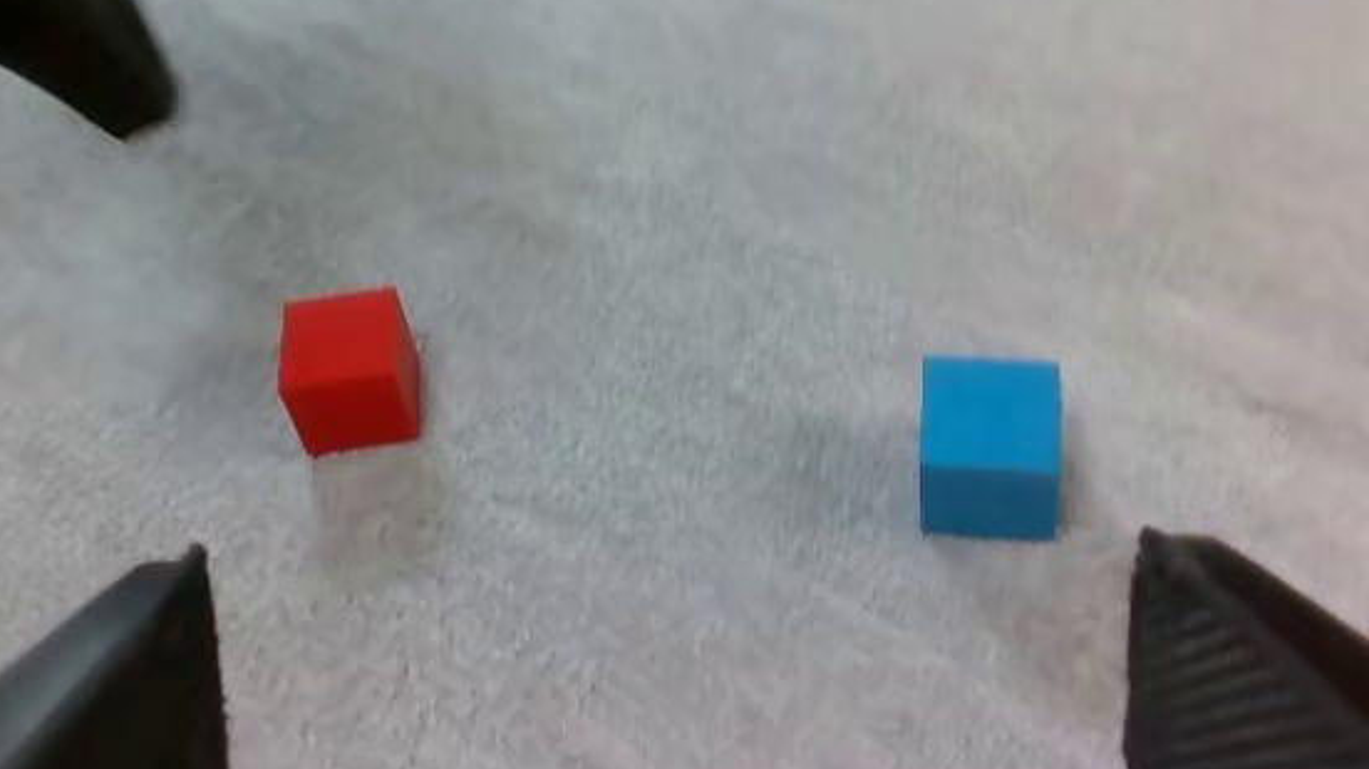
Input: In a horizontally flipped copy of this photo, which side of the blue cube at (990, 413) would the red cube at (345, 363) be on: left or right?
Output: right
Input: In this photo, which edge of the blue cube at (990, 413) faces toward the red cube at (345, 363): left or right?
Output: left
